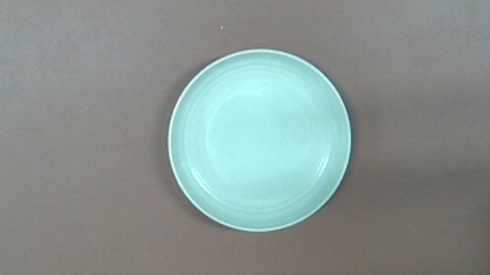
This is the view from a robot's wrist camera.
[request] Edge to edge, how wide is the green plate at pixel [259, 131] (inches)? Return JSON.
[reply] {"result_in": 7.2}
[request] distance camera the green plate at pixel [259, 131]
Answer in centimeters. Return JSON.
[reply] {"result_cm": 54.5}
